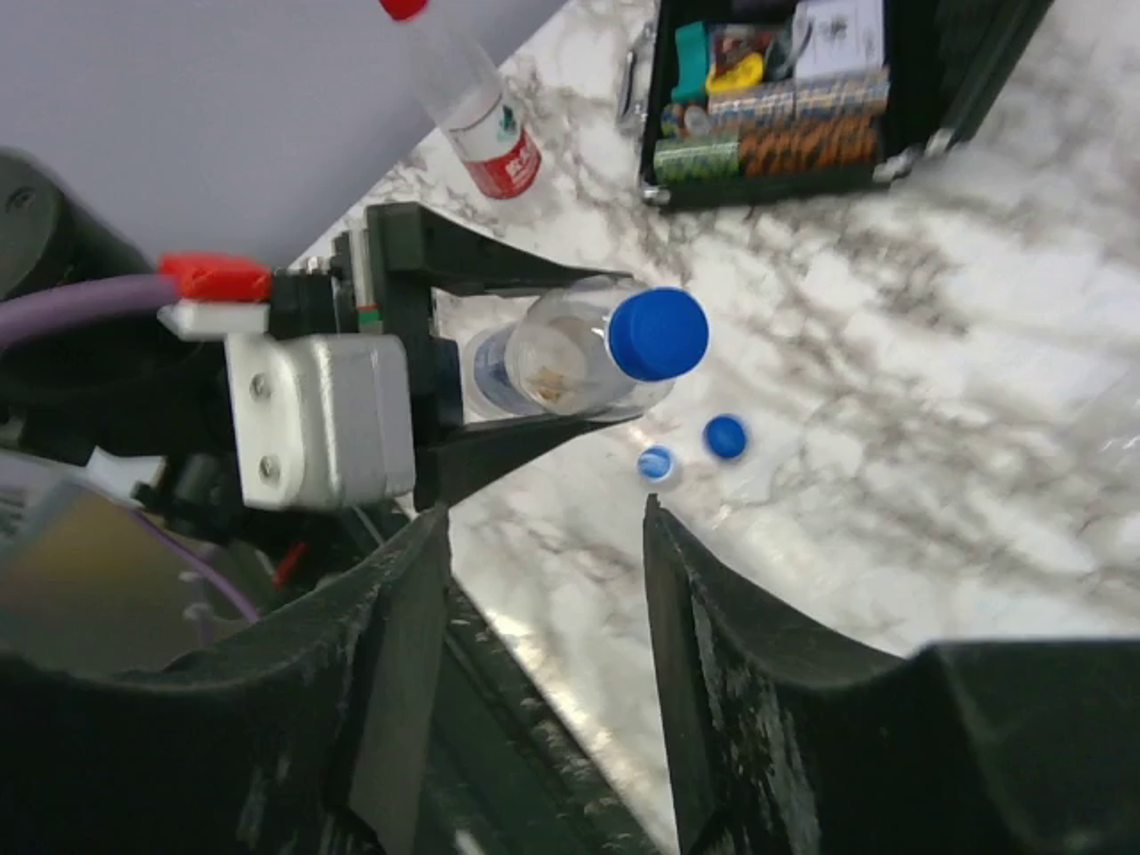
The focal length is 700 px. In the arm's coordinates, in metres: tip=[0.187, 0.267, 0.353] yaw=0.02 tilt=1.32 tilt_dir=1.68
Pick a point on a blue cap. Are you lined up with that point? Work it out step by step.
Blue cap: pixel (659, 330)
Going straight down, the gripper lands at: (748, 676)
Error right in the image ≈ 0.017 m, after correcting for the viewing angle (in raw pixels, the point is left of the landing spot)
Error up in the image ≈ 0.078 m
Image right, in the arm's axes = (cos(yaw), sin(yaw)) = (cos(0.02), sin(0.02)) = (1.000, 0.020)
Image up, in the arm's axes = (-sin(yaw), cos(yaw)) = (-0.020, 1.000)
Move = error right * image right + error up * image up = 0.017 * (1.000, 0.020) + 0.078 * (-0.020, 1.000) = (0.015, 0.078) m
New position = tip + move = (0.187, 0.267) + (0.015, 0.078) = (0.202, 0.345) m
Distance to move = sqrt(0.015^2 + 0.078^2) = 0.079 m
Lined up (within 0.02 m)? 0.079 >= 0.02, so no
